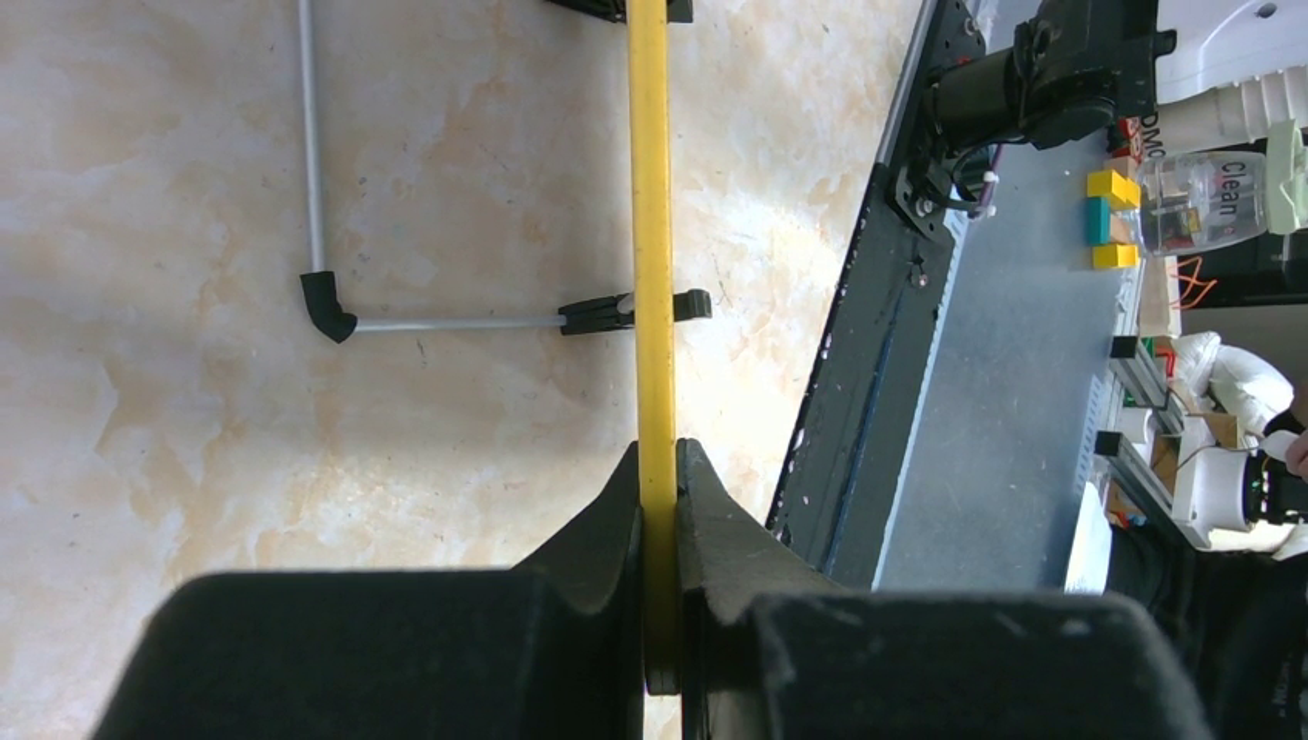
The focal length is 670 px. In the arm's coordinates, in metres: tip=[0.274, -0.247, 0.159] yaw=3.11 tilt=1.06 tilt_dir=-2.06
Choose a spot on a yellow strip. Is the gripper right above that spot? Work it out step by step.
Yellow strip: pixel (651, 258)
Where the gripper would land: (433, 427)
Gap right in the image ≈ -0.031 m (measured parallel to the ground, though from here the point appears right of the landing spot)
Gap up in the image ≈ 0.035 m
Image right, in the arm's axes = (cos(yaw), sin(yaw)) = (cos(3.11), sin(3.11)) = (-1.000, 0.032)
Image up, in the arm's axes = (-sin(yaw), cos(yaw)) = (-0.032, -1.000)
Move = gap right × image right + gap up × image up = -0.031 × (-1.000, 0.032) + 0.035 × (-0.032, -1.000) = (0.030, -0.036) m
New position = tip + move = (0.274, -0.247) + (0.030, -0.036) = (0.304, -0.283) m
Distance to move = √(0.030² + (-0.036)²) = 0.047 m
Lined up (within 0.02 m)? 0.047 ≥ 0.02, so no
